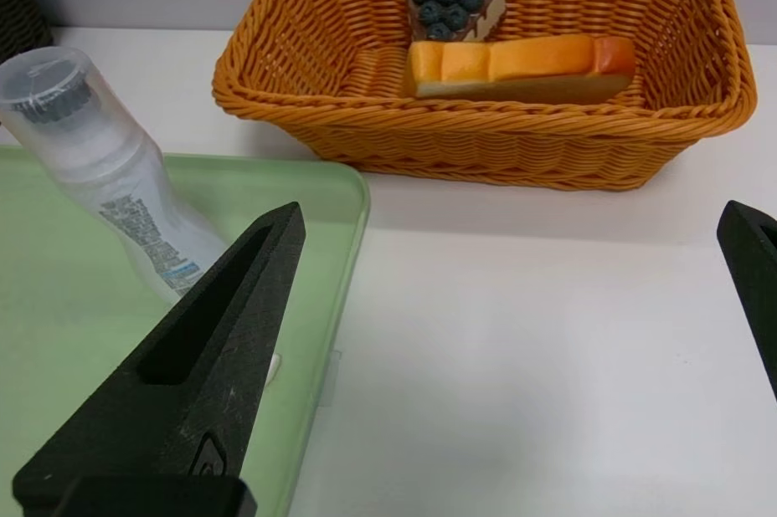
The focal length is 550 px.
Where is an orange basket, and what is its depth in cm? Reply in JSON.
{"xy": [311, 64], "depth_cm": 38.7}
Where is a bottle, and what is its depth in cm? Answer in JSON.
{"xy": [50, 99], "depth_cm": 19.7}
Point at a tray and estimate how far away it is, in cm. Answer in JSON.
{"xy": [39, 304], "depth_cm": 32.4}
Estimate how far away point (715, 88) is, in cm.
29.5
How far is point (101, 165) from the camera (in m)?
0.221
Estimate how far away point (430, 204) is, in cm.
35.8
